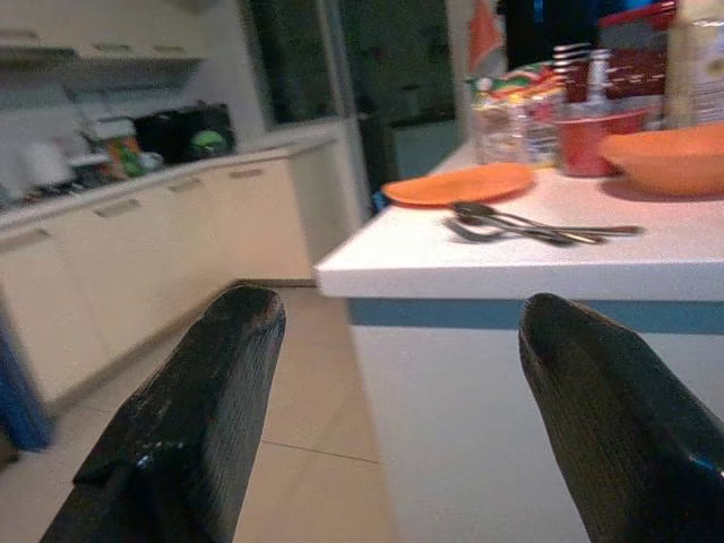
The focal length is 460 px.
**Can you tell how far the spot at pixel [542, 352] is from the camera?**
9.1 cm

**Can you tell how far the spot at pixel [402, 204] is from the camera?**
68.0 cm

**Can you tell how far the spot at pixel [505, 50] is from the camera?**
88.2 cm

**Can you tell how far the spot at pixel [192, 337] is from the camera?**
7.6 cm

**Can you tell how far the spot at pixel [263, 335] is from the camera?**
8.6 cm

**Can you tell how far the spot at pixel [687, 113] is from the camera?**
59.4 cm

